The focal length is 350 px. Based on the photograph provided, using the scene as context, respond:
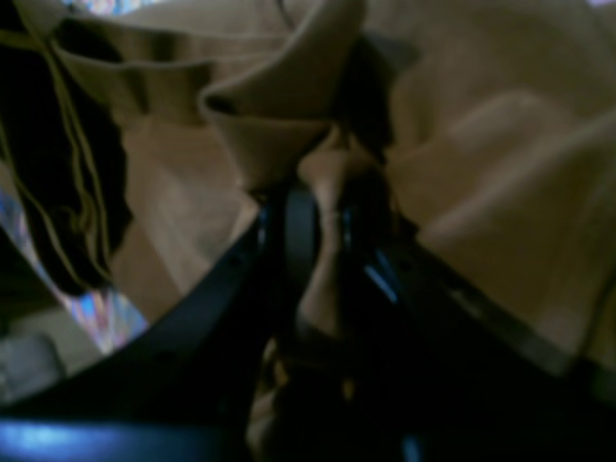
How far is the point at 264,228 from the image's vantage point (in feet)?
0.302

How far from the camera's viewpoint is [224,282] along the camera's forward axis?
0.250 feet

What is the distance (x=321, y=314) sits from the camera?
8.7 centimetres

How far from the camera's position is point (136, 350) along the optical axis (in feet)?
0.197

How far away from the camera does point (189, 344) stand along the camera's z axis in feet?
0.200

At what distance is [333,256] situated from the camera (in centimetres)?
8.9

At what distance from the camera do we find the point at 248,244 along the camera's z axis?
89 millimetres
